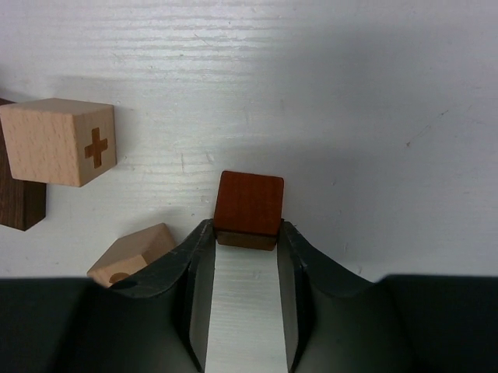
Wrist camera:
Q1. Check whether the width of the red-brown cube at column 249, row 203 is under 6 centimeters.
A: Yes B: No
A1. A

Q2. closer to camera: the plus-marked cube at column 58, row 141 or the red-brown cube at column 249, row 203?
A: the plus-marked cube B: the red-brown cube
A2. A

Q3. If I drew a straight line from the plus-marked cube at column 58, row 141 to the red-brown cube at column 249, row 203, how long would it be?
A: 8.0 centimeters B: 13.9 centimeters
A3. A

